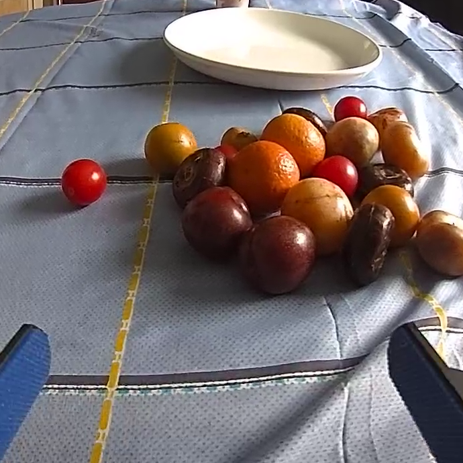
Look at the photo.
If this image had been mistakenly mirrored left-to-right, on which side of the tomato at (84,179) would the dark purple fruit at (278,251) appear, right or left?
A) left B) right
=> A
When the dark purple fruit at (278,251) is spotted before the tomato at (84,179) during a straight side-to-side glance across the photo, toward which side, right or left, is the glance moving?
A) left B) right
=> A
